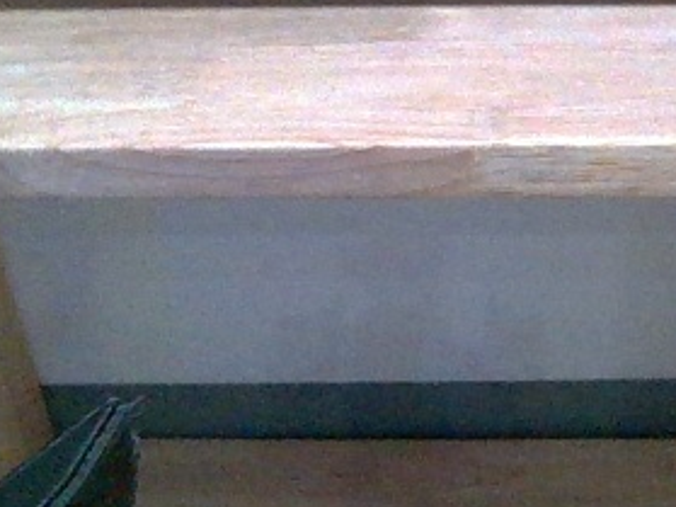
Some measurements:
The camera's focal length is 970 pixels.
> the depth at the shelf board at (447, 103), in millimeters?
286mm
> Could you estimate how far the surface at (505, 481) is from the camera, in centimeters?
68.7cm
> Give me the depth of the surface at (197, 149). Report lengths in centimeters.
27.4cm
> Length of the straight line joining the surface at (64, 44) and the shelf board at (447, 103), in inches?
5.7in
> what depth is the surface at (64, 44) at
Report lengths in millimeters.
348mm
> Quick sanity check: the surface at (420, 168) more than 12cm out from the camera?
yes
